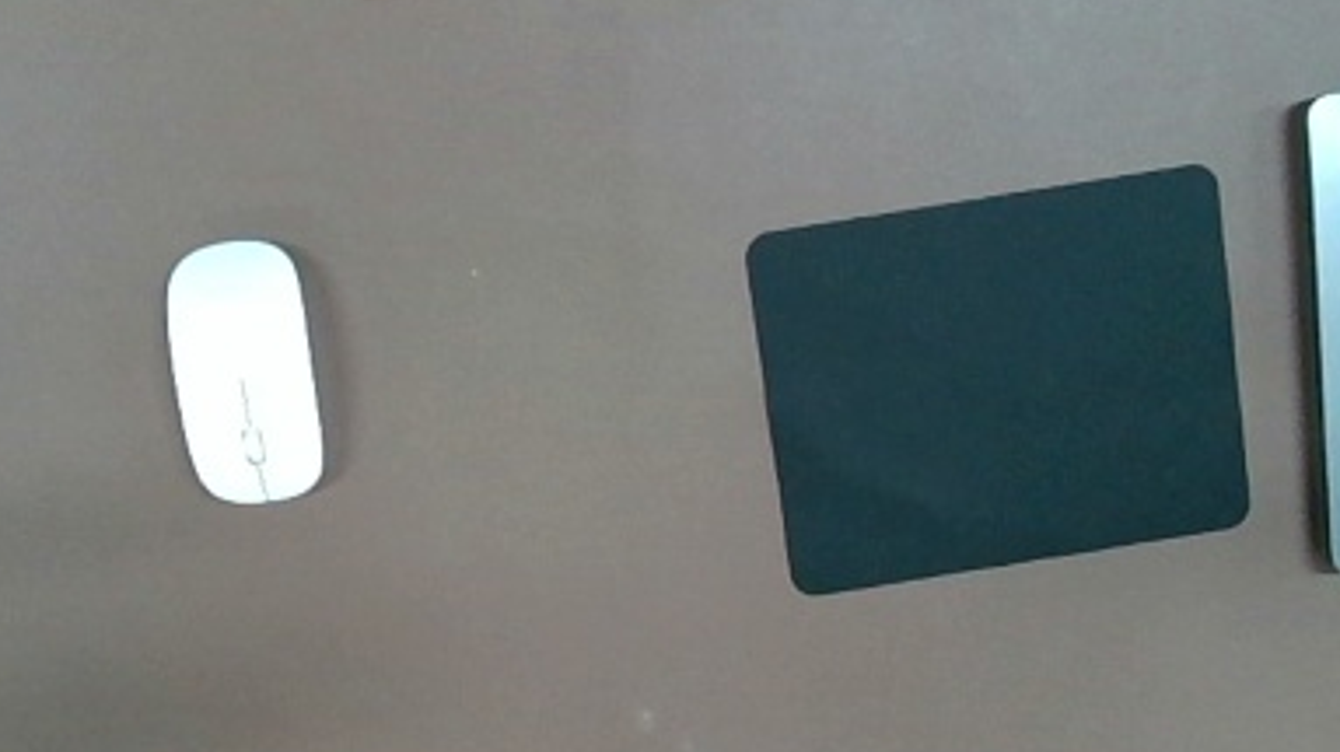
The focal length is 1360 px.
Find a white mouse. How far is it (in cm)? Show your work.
Pixel: (243, 369)
Edges: (226, 242), (260, 502)
Size in pixels = sqrt((260 - 226)^2 + (502 - 242)^2) = 262 px
Actual size: about 11.3 cm
Depth = focal length * actual size / size in pixels = 1360 * 11.3 / 262 = 58.7 cm
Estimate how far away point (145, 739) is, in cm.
60.8
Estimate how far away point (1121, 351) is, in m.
0.59
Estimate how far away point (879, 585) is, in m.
0.60
